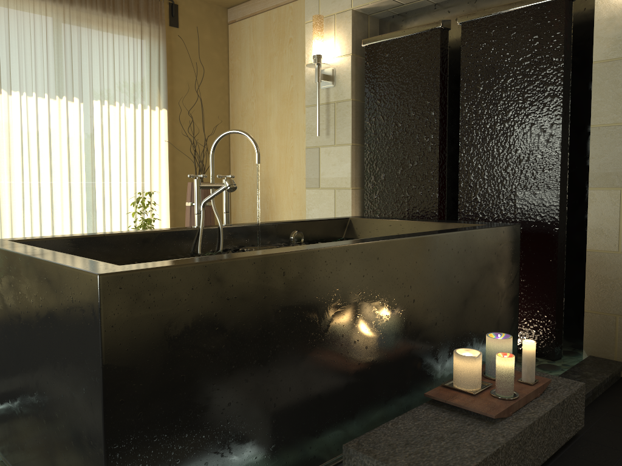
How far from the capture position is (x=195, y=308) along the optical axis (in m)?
1.36

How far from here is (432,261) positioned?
2.13 metres

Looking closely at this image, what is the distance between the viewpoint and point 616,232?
2610mm

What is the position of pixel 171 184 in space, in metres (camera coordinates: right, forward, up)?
(-1.26, 4.87, 0.37)

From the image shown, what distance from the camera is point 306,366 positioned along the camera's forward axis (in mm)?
1650

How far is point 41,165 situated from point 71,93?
607 millimetres

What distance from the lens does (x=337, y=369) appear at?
5.75 feet

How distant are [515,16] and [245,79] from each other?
9.07ft

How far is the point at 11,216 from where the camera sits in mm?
3914

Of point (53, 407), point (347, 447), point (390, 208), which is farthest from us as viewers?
point (390, 208)

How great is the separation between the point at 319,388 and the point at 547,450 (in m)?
0.80

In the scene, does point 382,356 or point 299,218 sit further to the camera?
point 299,218

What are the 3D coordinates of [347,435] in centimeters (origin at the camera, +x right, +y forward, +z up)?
(12, 181, -71)

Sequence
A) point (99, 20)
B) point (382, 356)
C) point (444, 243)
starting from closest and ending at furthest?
point (382, 356), point (444, 243), point (99, 20)

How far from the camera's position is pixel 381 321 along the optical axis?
1.91 meters

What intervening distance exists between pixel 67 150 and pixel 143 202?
80 cm

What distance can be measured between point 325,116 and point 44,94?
211 cm

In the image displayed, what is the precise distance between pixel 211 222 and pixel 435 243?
2464 millimetres

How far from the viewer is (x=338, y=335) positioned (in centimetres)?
175

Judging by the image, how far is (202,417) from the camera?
139 centimetres

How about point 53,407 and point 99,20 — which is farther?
point 99,20

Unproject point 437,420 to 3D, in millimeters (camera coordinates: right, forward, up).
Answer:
(398, 1700, -619)

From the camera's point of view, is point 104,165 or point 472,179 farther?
point 104,165
